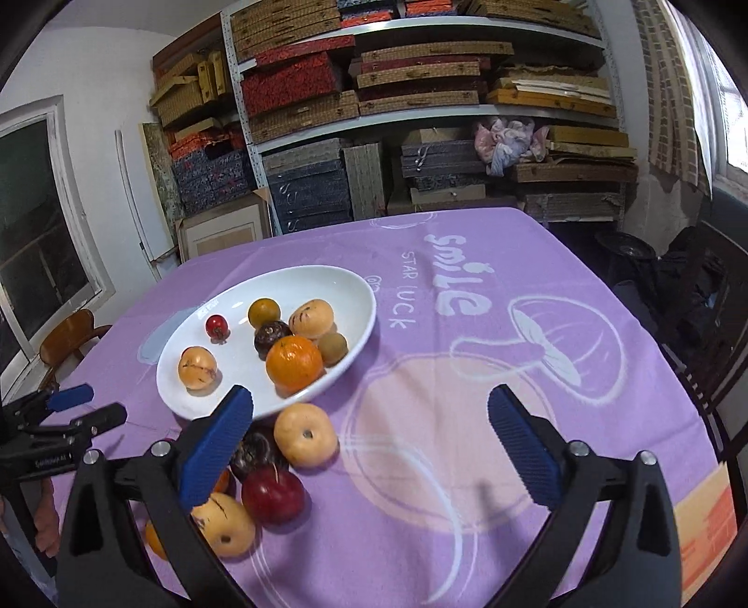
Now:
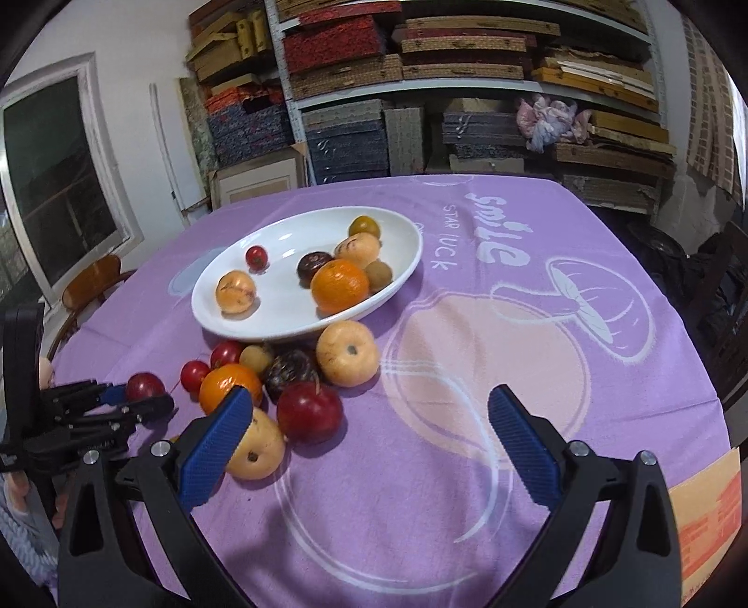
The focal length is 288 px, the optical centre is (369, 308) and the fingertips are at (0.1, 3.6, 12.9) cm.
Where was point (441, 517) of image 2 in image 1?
[406, 584]
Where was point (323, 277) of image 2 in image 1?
[275, 357]
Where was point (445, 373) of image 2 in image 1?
[404, 447]
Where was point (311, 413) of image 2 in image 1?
[273, 500]
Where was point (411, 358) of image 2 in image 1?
[369, 432]
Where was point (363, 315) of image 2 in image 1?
[318, 393]
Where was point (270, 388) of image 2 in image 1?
[236, 471]
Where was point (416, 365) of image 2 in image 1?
[374, 440]
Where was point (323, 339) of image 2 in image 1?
[278, 425]
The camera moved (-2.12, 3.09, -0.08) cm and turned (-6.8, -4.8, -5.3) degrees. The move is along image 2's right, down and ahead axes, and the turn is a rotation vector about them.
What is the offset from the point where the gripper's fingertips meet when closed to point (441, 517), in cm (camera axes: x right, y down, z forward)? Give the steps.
In image 1: (406, 584)
Lens distortion: too large to triangulate
Estimated depth ≈ 11.9 cm
Right of the camera ≈ 3.8 cm
Down from the camera ≈ 11.1 cm
From the fingertips = (right, down, depth) - fingertips = (3.8, 11.1, 11.9) - (0.1, 3.6, 12.9) = (3.7, 7.5, -1.0) cm
Is that point where the fingertips would close? no
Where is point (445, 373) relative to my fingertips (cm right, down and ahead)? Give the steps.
In image 1: (404, 447)
Lens distortion: too large to triangulate
Estimated depth ≈ 19.4 cm
Right of the camera ≈ 5.4 cm
Down from the camera ≈ 4.6 cm
From the fingertips = (right, down, depth) - fingertips = (5.4, 4.6, 19.4) - (0.1, 3.6, 12.9) = (5.3, 1.0, 6.5) cm
Is that point where the fingertips would close? no
